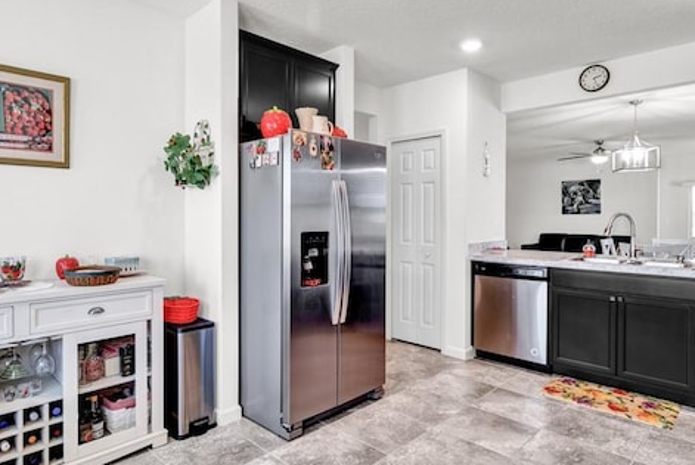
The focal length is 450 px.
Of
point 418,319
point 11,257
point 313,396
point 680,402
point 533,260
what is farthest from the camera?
point 418,319

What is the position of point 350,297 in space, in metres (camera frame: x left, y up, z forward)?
(-0.01, -0.43, 3.04)

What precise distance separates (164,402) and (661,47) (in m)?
4.56

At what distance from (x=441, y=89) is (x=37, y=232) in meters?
3.63

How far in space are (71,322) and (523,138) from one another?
6.99 metres

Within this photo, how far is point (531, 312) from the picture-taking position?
402 cm

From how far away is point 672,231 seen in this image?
8644 mm

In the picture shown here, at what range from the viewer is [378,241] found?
327cm

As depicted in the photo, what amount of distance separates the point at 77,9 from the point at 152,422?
2.49 meters

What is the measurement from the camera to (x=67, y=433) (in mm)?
2164

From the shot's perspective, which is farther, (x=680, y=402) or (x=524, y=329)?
(x=524, y=329)

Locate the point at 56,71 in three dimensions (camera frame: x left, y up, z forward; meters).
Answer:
(1.71, 0.94, 2.49)

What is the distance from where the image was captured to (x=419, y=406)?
10.6 ft

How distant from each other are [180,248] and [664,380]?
3554 millimetres

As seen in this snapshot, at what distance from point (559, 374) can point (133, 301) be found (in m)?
3.40

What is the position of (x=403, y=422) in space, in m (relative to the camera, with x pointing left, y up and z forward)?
(-0.35, -1.22, 2.97)

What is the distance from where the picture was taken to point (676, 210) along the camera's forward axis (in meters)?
8.60

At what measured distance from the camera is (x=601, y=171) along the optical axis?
30.0 ft

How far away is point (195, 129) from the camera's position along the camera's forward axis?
2.98 meters

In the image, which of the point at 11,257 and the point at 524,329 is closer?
the point at 11,257

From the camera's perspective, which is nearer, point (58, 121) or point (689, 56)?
point (58, 121)

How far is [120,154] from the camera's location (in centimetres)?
277

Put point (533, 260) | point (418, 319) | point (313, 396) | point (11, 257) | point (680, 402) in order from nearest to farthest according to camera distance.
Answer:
point (11, 257) → point (313, 396) → point (680, 402) → point (533, 260) → point (418, 319)
